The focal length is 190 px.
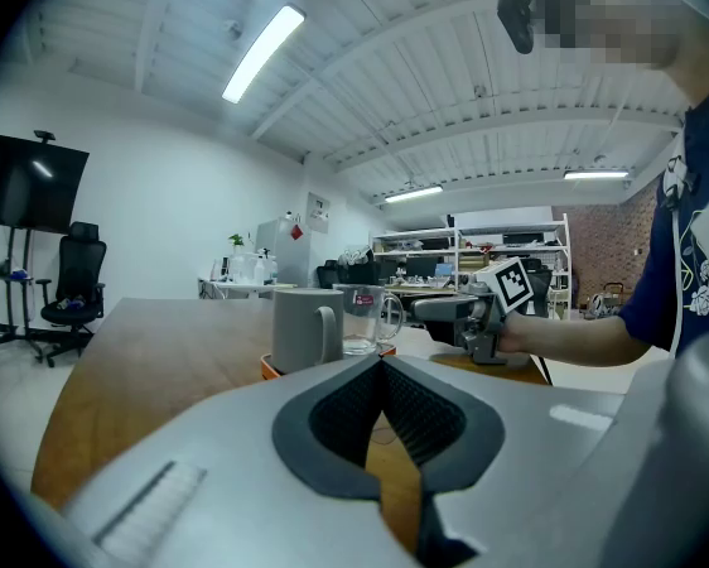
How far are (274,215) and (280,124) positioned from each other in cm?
138.6

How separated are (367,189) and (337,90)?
8.881 feet

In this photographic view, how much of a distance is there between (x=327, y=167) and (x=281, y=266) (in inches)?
89.47

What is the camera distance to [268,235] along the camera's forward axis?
2.231 meters

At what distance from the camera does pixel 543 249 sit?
8.285ft

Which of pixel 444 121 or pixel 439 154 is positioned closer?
pixel 444 121

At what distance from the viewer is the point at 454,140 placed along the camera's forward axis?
2.159 meters

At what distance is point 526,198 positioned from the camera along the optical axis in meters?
2.824

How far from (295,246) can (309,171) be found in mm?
1567

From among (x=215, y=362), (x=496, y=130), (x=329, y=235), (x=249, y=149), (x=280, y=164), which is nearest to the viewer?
(x=215, y=362)

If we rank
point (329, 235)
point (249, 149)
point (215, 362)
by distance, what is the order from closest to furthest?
1. point (215, 362)
2. point (249, 149)
3. point (329, 235)

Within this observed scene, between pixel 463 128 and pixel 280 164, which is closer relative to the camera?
pixel 463 128

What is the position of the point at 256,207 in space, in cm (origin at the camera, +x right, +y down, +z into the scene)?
(-143.1, -107.0, 249.0)

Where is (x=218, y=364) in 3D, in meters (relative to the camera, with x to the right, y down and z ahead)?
(-0.206, 0.123, 0.253)

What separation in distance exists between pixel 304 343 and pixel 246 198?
2892mm

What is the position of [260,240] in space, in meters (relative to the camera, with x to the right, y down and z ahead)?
(-1.244, -0.552, 2.361)

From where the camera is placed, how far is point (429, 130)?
81.83 inches

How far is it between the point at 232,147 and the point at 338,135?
158.1 centimetres

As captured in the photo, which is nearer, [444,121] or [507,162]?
[444,121]

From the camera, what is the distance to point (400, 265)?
406.1 cm

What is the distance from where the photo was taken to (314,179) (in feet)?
9.882

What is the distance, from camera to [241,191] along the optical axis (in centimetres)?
228.7

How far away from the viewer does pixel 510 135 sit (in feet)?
5.619
